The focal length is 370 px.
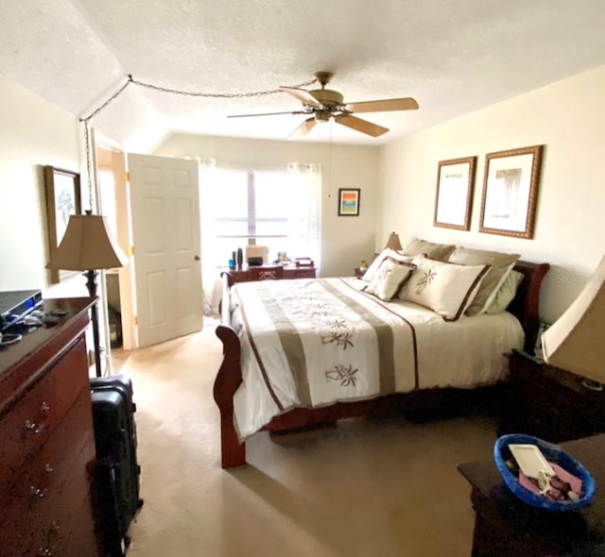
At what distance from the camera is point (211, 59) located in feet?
7.37

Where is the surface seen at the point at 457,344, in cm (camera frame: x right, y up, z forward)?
(102, -44, 245)

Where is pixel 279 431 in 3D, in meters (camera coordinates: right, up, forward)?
(-0.16, -1.04, 2.51)

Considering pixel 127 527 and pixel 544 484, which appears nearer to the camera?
pixel 544 484

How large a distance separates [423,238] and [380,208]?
1.24 m

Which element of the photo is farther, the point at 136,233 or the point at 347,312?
the point at 136,233

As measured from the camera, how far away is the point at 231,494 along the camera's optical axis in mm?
1970

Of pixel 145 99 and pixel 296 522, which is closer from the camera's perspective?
pixel 296 522

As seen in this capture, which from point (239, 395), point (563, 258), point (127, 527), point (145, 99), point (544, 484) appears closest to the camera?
point (544, 484)

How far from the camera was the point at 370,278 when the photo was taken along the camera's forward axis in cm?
357

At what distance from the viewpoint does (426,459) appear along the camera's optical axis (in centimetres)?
226

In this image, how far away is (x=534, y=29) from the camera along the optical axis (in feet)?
6.06

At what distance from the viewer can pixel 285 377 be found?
2.15 metres

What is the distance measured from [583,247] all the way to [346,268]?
328 centimetres

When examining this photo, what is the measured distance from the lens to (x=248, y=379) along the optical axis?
82.4 inches

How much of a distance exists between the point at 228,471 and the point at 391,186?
4.03 meters

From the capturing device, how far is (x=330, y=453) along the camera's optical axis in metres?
2.32

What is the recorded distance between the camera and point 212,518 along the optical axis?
71.4 inches

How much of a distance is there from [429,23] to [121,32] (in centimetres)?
154

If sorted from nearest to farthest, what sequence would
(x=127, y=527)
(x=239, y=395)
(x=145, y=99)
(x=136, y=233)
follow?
(x=127, y=527) < (x=239, y=395) < (x=145, y=99) < (x=136, y=233)

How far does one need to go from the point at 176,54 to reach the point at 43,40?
67 cm

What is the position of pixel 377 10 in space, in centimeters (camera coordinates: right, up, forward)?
(34, 122, 169)

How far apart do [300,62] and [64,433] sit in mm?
2274
